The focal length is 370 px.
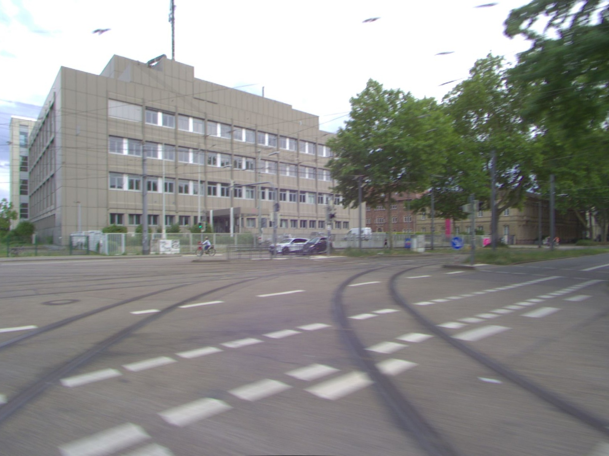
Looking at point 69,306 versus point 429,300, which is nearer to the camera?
point 69,306

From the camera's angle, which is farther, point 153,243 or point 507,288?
point 153,243

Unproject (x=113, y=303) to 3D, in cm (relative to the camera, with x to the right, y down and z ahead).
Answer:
(-454, 171, 867)

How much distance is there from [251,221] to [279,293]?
53.7 m

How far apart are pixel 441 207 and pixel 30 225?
5869 centimetres

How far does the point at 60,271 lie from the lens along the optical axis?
55.2ft

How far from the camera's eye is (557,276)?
16071 millimetres

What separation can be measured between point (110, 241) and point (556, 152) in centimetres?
4704

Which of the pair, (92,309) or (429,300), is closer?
(92,309)

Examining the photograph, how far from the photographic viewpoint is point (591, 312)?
828 cm

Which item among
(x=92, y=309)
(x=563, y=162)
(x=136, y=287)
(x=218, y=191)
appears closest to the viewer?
(x=92, y=309)

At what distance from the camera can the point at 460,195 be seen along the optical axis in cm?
3884

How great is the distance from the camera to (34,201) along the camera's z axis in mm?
71436

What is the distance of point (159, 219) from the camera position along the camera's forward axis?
52.7 meters

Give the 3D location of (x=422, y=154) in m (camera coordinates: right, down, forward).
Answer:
(9.18, -5.54, 29.59)

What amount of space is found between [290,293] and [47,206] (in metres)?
58.9

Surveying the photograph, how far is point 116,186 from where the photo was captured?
175 ft

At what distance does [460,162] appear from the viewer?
45.8m

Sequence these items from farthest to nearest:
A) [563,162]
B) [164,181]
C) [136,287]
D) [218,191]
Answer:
[218,191] > [164,181] > [563,162] > [136,287]

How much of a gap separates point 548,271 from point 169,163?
48399 millimetres

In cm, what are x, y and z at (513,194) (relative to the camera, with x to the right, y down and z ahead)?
(2743, -419, 5034)

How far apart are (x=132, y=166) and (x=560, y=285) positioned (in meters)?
50.3

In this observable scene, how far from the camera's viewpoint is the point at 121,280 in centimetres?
1323
